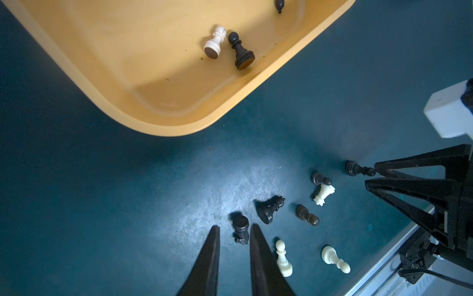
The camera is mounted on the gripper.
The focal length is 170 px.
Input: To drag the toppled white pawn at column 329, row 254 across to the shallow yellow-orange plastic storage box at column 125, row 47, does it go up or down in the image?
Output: up
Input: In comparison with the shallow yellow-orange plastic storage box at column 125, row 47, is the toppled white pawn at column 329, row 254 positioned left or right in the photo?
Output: right
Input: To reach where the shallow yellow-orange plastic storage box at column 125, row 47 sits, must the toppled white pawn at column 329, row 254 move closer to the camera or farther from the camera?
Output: closer
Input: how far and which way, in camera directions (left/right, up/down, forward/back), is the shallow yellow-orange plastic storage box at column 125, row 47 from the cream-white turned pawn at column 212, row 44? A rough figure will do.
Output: 72 millimetres to the left, 9 millimetres down, 12 millimetres back
